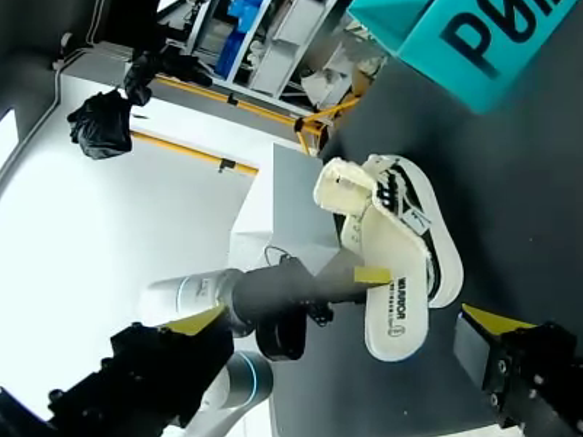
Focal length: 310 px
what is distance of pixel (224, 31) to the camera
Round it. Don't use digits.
Two hundred thirty-three centimetres
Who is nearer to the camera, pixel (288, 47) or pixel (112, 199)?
Pixel (112, 199)
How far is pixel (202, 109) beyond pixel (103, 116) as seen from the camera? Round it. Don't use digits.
Ninety centimetres
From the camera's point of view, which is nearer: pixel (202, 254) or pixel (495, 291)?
Pixel (495, 291)
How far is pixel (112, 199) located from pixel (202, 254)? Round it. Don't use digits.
Seventy-one centimetres
